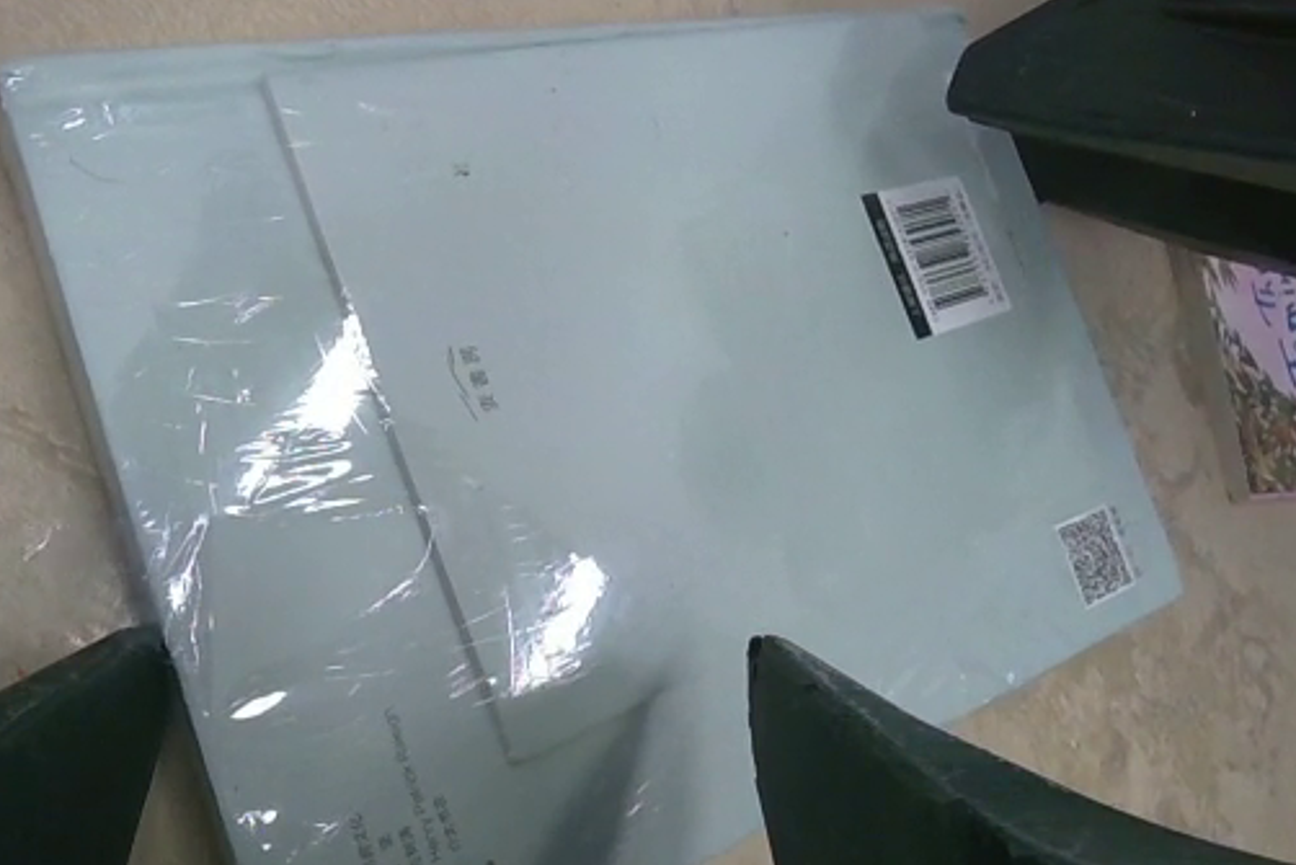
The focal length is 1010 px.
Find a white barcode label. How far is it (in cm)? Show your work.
Pixel: (925, 225)
Edge pixels: (911, 187), (965, 324)
Size in the image = √((965 − 911)² + (324 − 187)²) = 147 px
Physical size ≈ 3.2 cm
Depth = focal length × physical size / size in the image = 1010 × 3.2 / 147 = 22.0 cm
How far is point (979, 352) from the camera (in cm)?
21.6
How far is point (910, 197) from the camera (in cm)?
21.7
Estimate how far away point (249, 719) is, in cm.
13.8
